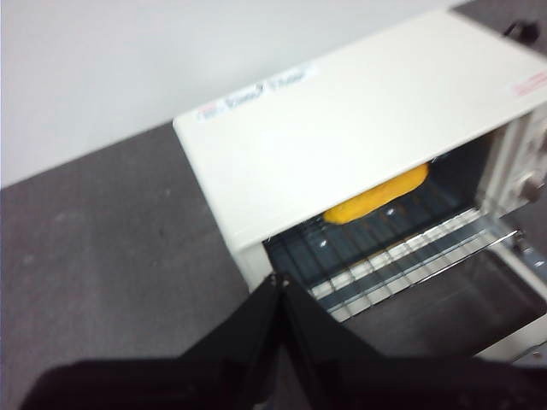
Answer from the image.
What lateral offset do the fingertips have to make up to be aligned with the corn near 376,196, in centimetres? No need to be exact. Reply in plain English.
Seen from the wrist camera, the corn near 376,196 is offset from the fingertips by 9 centimetres right.

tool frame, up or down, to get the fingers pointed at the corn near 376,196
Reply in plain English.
In the gripper's frame, the vertical direction toward the corn near 376,196 is down.

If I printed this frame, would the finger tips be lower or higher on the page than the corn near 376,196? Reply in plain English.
The finger tips are lower in the frame.

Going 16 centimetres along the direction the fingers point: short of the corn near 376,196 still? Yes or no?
Yes

